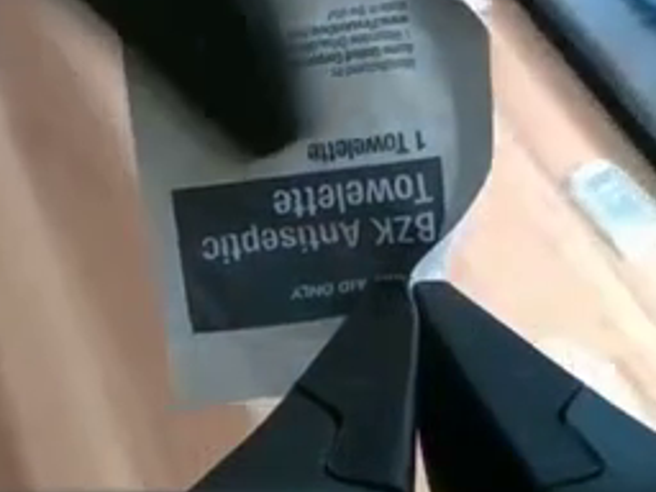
Please give distance of the spot at (x=503, y=121) from the white-grey towelette packet @ (x=329, y=170). Give it in cm. Round it. 37cm
What's the camera depth reading for the spot at (x=234, y=157)? Give it in cm. Round it. 11cm
From the camera's point of view, is the white-grey towelette packet @ (x=329, y=170) more than 5cm away? Yes or no? Yes
If you stretched a string from the spot at (x=262, y=298) straight to the spot at (x=229, y=65), how long would it be? Give it in cm. Round it. 3cm
What's the camera depth reading for the spot at (x=262, y=298)? Give it in cm. Round it. 11cm
